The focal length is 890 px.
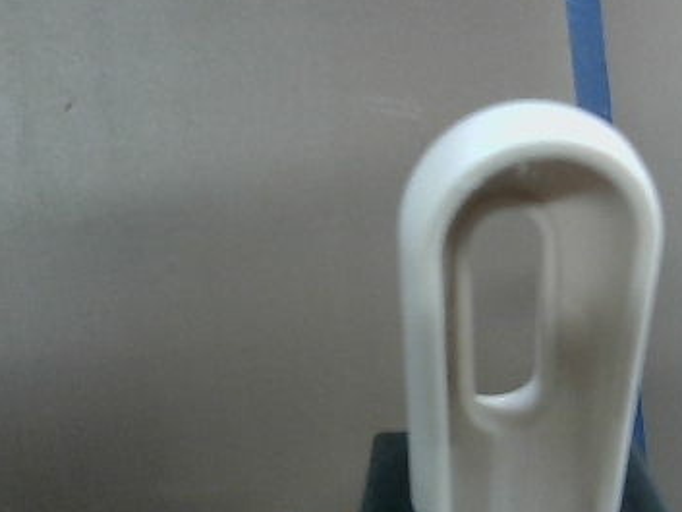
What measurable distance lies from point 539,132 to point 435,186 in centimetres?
1.6

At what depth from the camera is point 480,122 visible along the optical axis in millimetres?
122

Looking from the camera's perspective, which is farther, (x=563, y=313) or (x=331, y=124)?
(x=331, y=124)

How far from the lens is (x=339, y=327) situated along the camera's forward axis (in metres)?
0.236

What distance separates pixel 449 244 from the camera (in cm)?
12.7

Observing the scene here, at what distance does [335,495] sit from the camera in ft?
0.772

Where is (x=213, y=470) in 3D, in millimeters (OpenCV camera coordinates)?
(-33, 55, 234)

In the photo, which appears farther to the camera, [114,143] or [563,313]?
[114,143]

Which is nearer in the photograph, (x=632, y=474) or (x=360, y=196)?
(x=632, y=474)

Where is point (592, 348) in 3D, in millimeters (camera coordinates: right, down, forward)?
(38, 14, 133)

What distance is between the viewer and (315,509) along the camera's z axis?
0.771ft

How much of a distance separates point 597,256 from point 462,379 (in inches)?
1.13

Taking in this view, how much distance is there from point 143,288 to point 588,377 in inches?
5.27

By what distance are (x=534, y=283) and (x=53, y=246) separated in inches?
4.92

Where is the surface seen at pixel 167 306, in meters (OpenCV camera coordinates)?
(-0.044, 0.013, 0.235)

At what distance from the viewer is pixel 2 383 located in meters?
0.232

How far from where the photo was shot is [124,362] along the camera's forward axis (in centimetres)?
23.4

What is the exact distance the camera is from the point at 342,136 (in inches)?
9.37

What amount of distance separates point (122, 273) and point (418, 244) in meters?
0.131

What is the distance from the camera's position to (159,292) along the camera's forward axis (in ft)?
0.770
